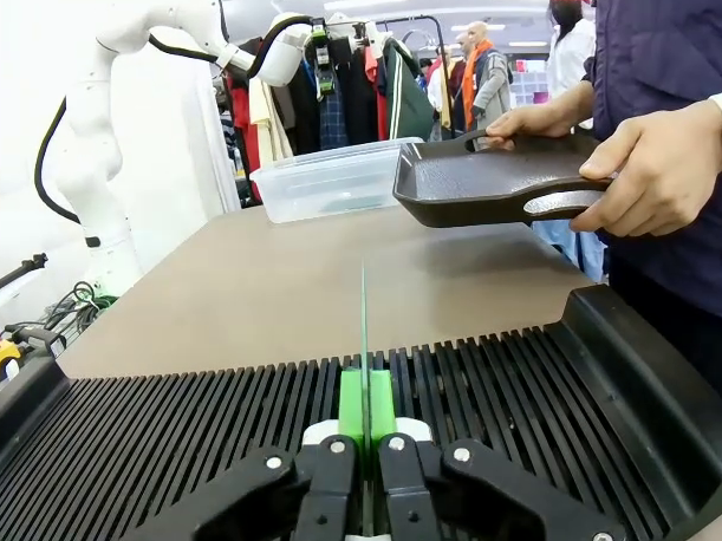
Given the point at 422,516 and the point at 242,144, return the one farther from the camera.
The point at 242,144
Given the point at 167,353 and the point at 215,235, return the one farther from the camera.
The point at 215,235
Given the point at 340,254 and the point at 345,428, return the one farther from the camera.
The point at 340,254
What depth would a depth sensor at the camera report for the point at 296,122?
190 centimetres
